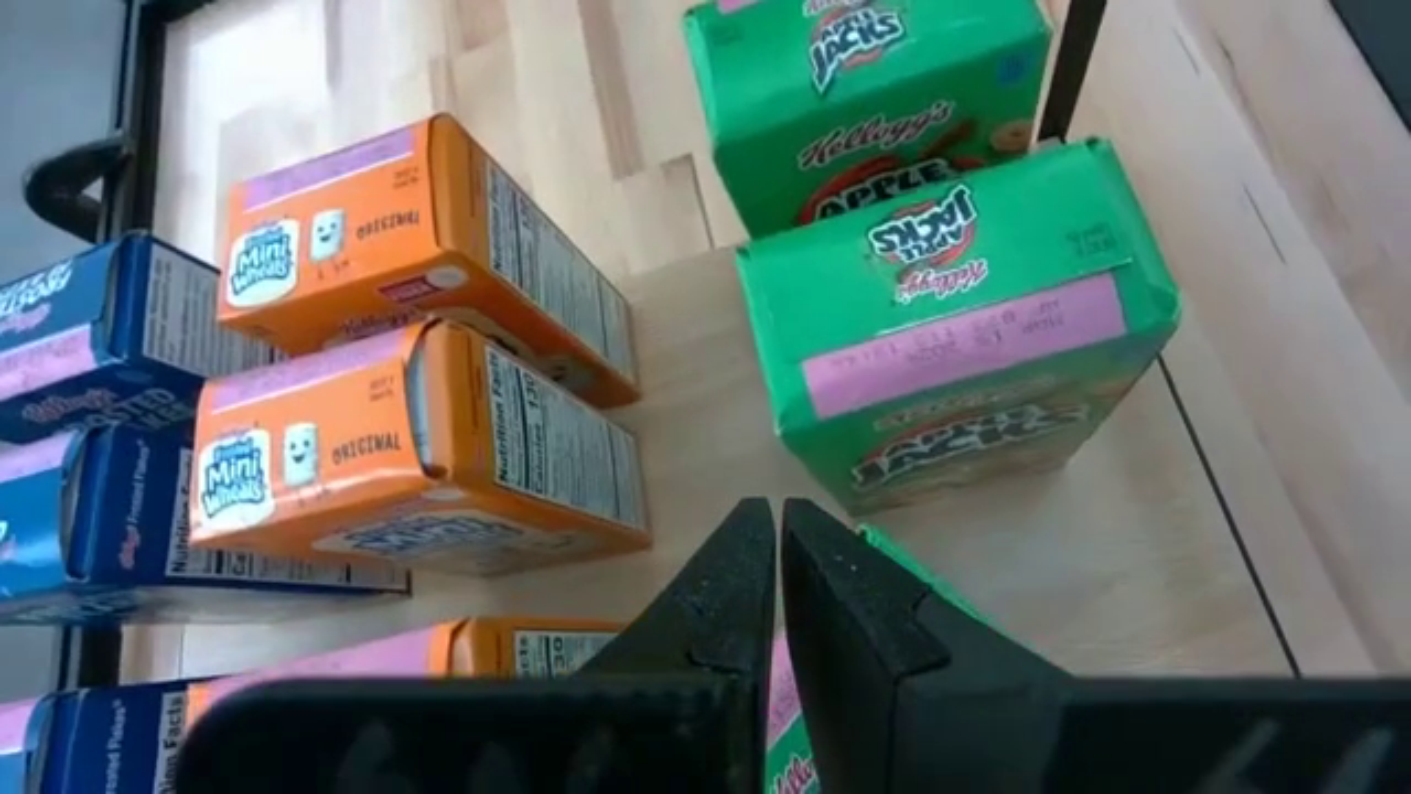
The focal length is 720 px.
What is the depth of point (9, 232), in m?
0.508
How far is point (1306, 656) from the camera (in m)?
0.231
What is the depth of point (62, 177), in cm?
45.1
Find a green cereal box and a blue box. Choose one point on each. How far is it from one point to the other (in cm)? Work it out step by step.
Green cereal box: at (869, 95), depth: about 14.8 cm
Blue box: at (115, 342), depth: about 19.3 cm
Gap in the image plane: about 20.1 cm
Depth gap = 19.3 - 14.8 = 4.5 cm
Straight-line distance = sqrt(gap in the image plane^2 + depth gap^2) = sqrt(20.1^2 + 4.5^2) = 20.6 cm
